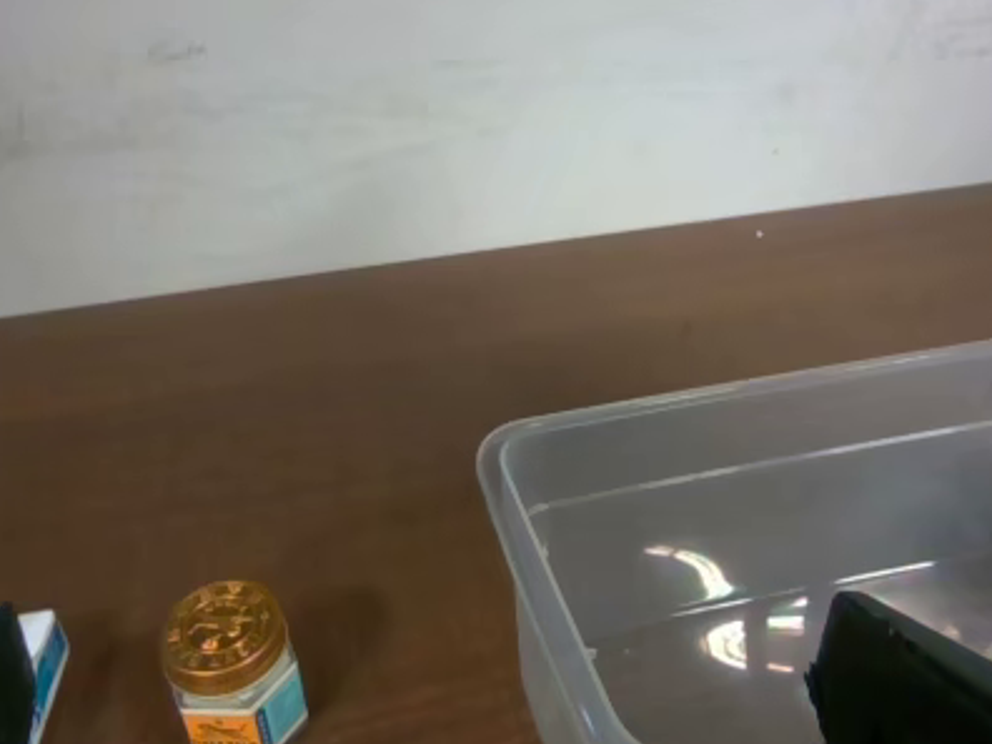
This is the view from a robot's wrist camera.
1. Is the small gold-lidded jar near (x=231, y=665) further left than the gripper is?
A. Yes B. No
A
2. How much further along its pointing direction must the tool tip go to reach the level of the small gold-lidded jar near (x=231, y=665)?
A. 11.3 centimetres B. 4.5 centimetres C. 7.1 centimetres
A
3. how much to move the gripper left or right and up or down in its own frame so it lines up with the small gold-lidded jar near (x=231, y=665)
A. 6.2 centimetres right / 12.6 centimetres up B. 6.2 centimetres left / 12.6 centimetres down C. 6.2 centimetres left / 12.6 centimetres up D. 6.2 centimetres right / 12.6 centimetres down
B
